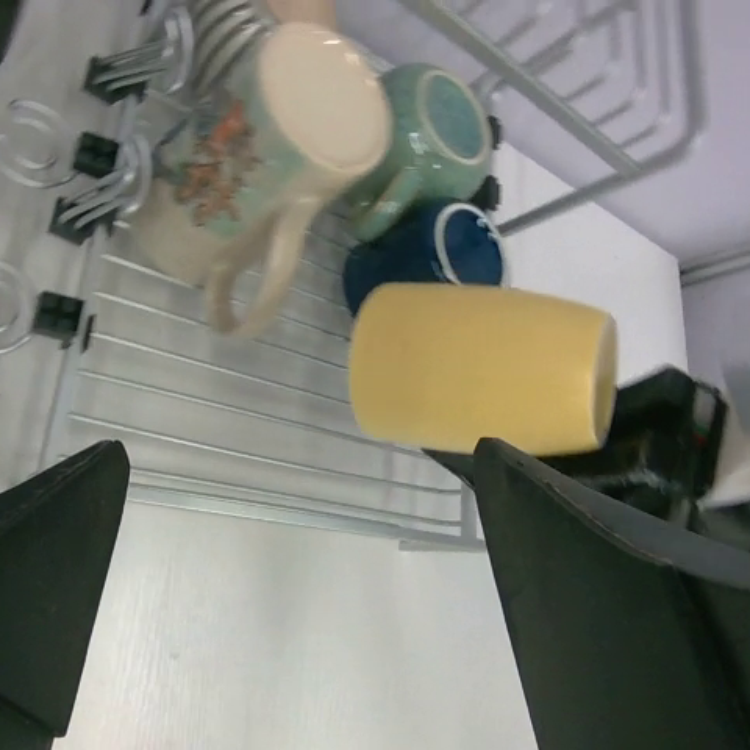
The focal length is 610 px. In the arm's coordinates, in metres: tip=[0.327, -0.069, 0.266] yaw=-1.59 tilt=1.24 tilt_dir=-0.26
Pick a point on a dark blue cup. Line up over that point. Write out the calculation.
Dark blue cup: at (453, 257)
Where the gripper would land: (55, 514)
Error right in the image ≈ 0.197 m
Error up in the image ≈ 0.161 m
Image right, in the arm's axes = (cos(yaw), sin(yaw)) = (cos(-1.59), sin(-1.59)) = (-0.019, -1.000)
Image up, in the arm's axes = (-sin(yaw), cos(yaw)) = (1.000, -0.019)
Move = error right * image right + error up * image up = 0.197 * (-0.019, -1.000) + 0.161 * (1.000, -0.019) = (0.157, -0.200) m
Target = tip + move = (0.327, -0.069) + (0.157, -0.200) = (0.484, -0.269) m
Distance to move = sqrt(0.157^2 + (-0.200)^2) = 0.254 m
Lined up before the move (within 0.02 m)? 0.254 >= 0.02, so no
